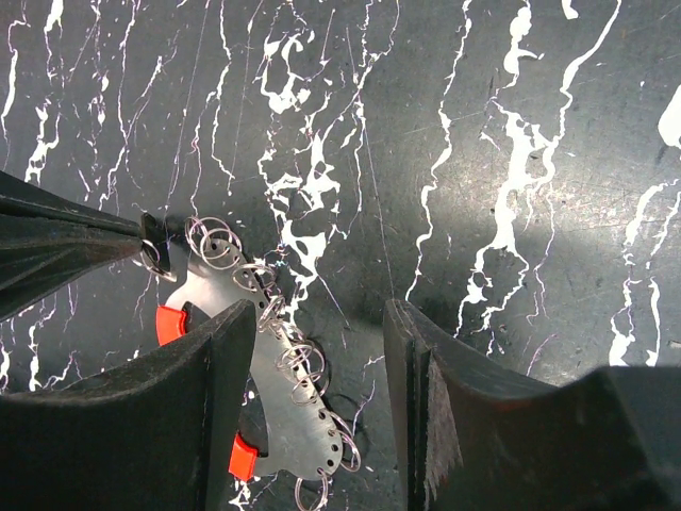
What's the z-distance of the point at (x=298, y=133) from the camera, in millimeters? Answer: It's about 227 millimeters away.
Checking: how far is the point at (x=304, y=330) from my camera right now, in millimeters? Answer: Maybe 233 millimeters.
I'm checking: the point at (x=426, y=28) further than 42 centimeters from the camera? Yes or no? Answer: No.
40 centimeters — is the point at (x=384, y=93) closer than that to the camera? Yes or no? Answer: Yes.
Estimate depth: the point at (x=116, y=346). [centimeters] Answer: 28.3 centimeters, roughly.
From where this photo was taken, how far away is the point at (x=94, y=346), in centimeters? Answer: About 29.0 centimeters.
